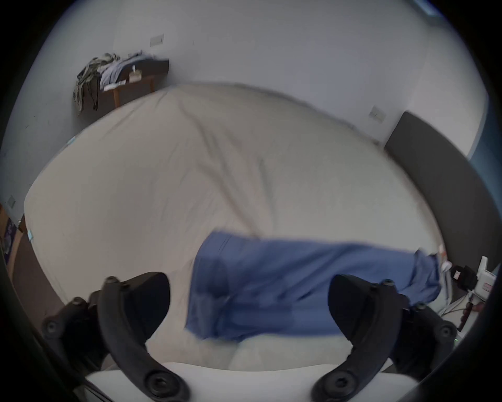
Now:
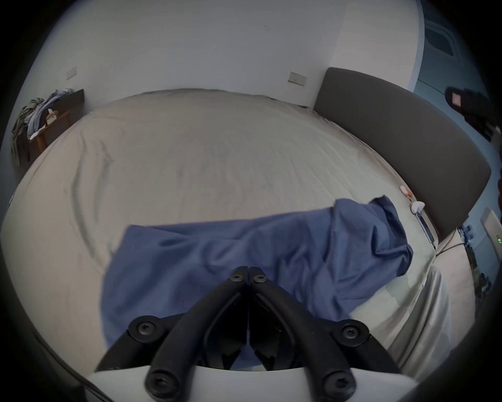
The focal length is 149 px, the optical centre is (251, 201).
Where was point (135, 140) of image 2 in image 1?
[274, 147]
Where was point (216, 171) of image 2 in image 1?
[352, 207]
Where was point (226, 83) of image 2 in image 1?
[315, 100]
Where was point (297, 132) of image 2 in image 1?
[382, 178]
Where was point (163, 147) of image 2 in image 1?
[307, 167]
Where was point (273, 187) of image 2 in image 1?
[379, 229]
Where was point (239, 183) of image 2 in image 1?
[365, 222]
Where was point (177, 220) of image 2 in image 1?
[343, 241]
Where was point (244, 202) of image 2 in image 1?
[369, 237]
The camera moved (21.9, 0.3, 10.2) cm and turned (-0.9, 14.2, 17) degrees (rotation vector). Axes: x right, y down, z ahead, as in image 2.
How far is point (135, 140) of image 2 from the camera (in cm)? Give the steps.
Match in image 1: (274, 147)
Lens distortion: too large to triangulate
Estimated depth ≈ 28.8 cm
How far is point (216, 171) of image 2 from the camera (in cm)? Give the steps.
Match in image 1: (352, 207)
Lens distortion: too large to triangulate
Estimated depth ≈ 25.8 cm
